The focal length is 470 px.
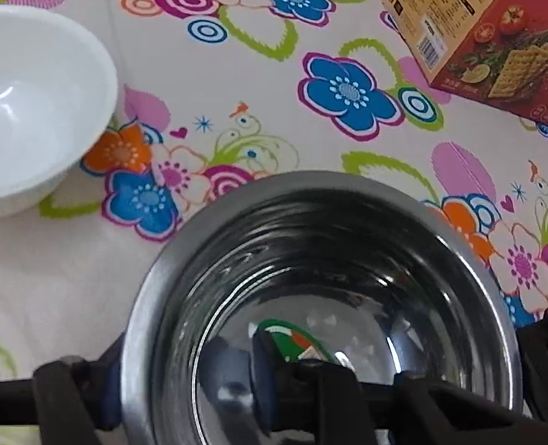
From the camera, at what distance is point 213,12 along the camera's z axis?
31.2cm

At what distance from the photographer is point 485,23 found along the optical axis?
1.009 ft

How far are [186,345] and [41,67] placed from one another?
0.154 meters

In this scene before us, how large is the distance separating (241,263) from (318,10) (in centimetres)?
29.2

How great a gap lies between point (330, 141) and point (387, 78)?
10.6 cm

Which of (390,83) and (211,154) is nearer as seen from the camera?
(211,154)

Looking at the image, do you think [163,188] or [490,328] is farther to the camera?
[163,188]

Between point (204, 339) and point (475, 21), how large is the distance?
1.007 ft

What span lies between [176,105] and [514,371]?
0.214 metres

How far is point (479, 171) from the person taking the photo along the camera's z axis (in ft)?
1.093

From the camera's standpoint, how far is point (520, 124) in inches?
16.08

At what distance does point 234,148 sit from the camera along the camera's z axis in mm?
250

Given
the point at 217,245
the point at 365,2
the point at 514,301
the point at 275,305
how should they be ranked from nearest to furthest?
the point at 217,245
the point at 275,305
the point at 514,301
the point at 365,2

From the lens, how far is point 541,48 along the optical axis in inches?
13.17

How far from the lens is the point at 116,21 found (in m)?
0.271

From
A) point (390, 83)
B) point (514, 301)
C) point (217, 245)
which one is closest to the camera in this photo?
point (217, 245)

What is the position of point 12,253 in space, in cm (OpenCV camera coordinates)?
(-11.1, 1.3, 17.5)

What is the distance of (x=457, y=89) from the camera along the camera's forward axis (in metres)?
0.373

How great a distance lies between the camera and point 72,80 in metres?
0.195

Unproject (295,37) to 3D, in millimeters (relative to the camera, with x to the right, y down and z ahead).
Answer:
(19, -139, 331)

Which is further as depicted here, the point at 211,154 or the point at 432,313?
the point at 211,154

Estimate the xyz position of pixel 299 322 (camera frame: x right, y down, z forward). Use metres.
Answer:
(0.010, 0.038, 0.173)

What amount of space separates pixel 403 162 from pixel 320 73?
86 millimetres
